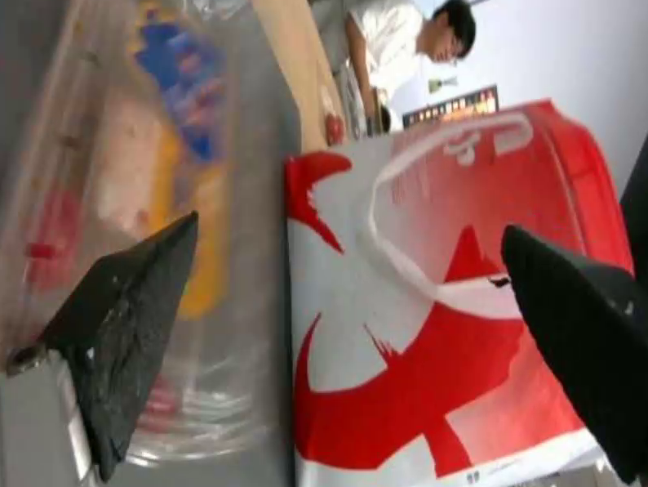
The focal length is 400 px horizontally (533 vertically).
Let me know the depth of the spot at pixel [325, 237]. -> Around 15.4 inches.
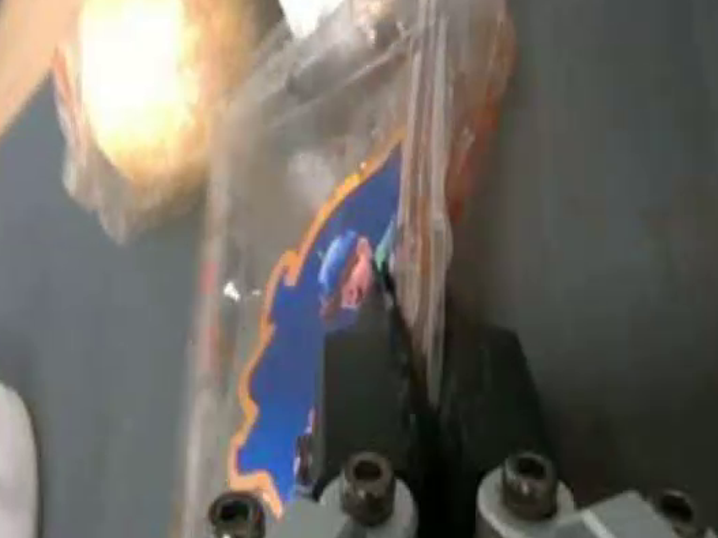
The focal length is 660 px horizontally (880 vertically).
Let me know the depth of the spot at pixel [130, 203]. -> Around 10.2 inches.
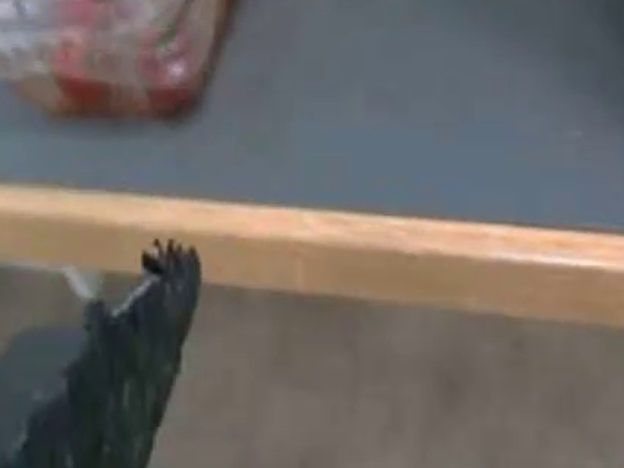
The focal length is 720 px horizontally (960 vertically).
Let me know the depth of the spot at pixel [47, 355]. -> Around 3.7 inches.
